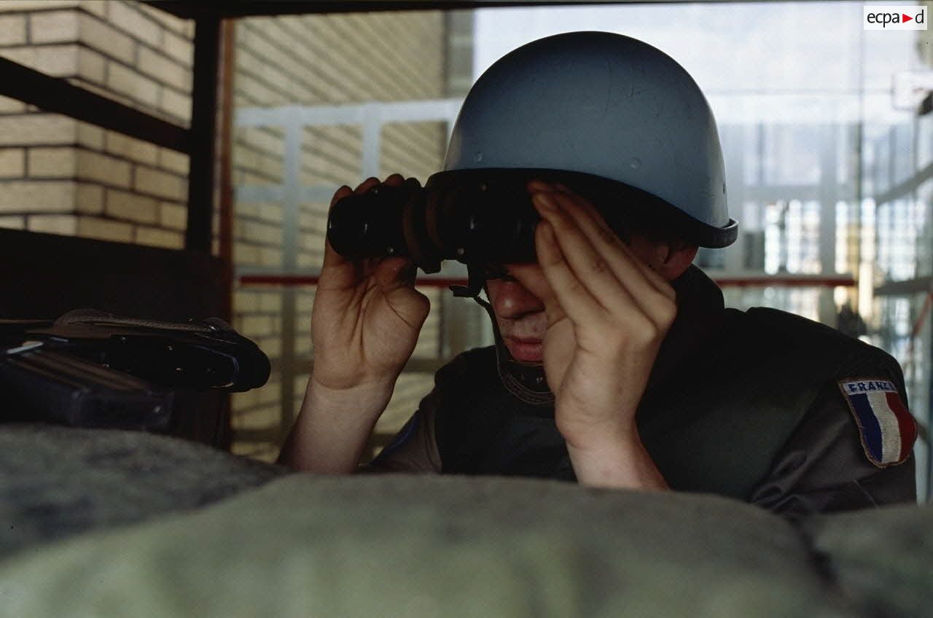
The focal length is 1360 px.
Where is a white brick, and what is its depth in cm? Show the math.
Location: (103, 229)
Edges: (77, 225), (132, 235)
Size in pixels = √((132 − 77)² + (235 − 225)²) = 56 px
True size ≈ 9.1 cm
Depth = focal length × true size ÷ size in pixels = 1360 × 9.1 ÷ 56 = 221.0 cm
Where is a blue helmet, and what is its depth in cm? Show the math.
Location: (600, 127)
Edges: (478, 82), (721, 169)
Size in pixels = √((721 − 478)² + (169 − 82)²) = 258 px
True size ≈ 24.7 cm
Depth = focal length × true size ÷ size in pixels = 1360 × 24.7 ÷ 258 = 130.2 cm
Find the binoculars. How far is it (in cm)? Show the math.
Location: (462, 216)
Edges: (327, 233), (643, 194)
Size in pixels = √((643 − 327)² + (233 − 194)²) = 318 px
True size ≈ 26.3 cm
Depth = focal length × true size ÷ size in pixels = 1360 × 26.3 ÷ 318 = 112.5 cm
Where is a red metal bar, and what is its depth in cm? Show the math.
Location: (456, 279)
Edges: (237, 279), (853, 284)
Size in pixels = √((853 − 237)² + (284 − 279)²) = 616 px
True size ≈ 137.8 cm
Depth = focal length × true size ÷ size in pixels = 1360 × 137.8 ÷ 616 = 304.2 cm
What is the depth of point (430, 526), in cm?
64.2
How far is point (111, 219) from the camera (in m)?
2.296
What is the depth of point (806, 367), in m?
1.183
